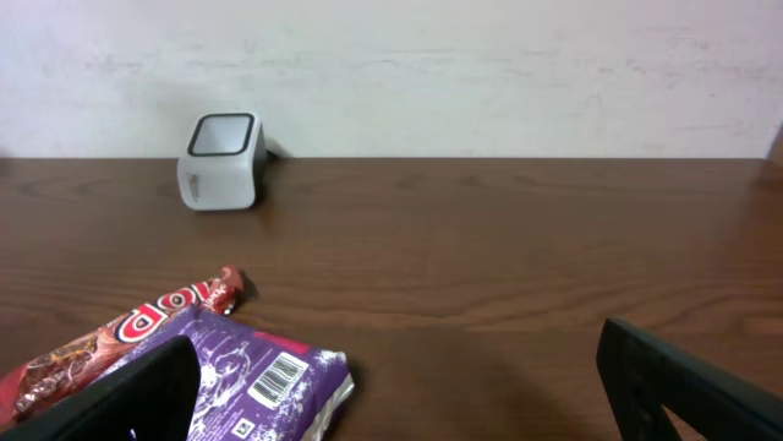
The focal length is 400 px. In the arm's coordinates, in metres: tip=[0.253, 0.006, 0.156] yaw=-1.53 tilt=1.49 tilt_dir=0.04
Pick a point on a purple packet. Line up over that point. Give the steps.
Purple packet: at (275, 381)
Where the gripper would land: below the image
Gap right in the image ~ -0.061 m
Gap up in the image ~ 0.074 m
Image right, in the arm's axes = (cos(yaw), sin(yaw)) = (cos(-1.53), sin(-1.53)) = (0.041, -0.999)
Image up, in the arm's axes = (-sin(yaw), cos(yaw)) = (0.999, 0.041)
Move = gap right * image right + gap up * image up = -0.061 * (0.041, -0.999) + 0.074 * (0.999, 0.041) = (0.071, 0.064) m
New position = tip + move = (0.253, 0.006) + (0.071, 0.064) = (0.324, 0.070) m
Length of the move = sqrt(0.071**2 + 0.064**2) = 0.096 m
Lined up already (within 0.02 m)? 0.096 >= 0.02, so no
